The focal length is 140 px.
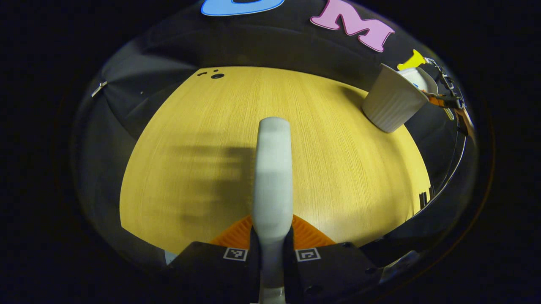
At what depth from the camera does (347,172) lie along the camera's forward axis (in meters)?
0.258

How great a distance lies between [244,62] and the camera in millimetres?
485

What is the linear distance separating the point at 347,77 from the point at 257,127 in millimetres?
591

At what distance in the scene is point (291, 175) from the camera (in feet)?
0.419

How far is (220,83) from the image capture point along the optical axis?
40.2 cm

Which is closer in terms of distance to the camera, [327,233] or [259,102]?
[327,233]

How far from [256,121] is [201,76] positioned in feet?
1.389

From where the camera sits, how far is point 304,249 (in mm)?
68

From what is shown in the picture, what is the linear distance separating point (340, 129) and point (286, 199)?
1.001 feet

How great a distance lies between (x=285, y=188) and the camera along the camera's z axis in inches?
4.57

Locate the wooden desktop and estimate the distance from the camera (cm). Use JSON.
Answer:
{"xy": [338, 169], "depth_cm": 26.1}

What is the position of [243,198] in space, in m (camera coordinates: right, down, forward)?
(-0.044, 0.082, 0.210)

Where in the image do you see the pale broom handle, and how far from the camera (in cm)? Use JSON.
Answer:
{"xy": [273, 177], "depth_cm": 11.9}

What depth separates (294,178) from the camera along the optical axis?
24.2 cm

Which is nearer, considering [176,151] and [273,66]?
[176,151]

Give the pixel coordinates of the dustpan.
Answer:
(418,77)

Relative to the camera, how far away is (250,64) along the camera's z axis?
0.499 m

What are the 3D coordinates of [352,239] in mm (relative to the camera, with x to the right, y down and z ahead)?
(161, 189, 176)

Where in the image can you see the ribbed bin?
[393,104]

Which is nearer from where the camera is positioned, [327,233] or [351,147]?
[327,233]

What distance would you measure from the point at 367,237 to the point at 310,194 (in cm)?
18.5
